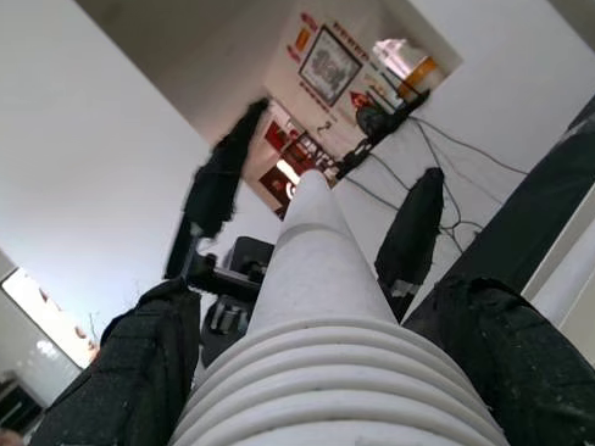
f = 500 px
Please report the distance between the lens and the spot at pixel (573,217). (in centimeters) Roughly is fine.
roughly 42 centimeters
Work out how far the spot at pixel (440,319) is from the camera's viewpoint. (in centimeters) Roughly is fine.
roughly 10 centimeters
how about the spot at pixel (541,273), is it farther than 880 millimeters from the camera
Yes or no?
no
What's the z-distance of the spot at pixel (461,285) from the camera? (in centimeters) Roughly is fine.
roughly 10 centimeters
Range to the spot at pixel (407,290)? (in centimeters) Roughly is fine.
roughly 19 centimeters
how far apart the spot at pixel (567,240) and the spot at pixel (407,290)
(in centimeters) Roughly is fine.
roughly 30 centimeters
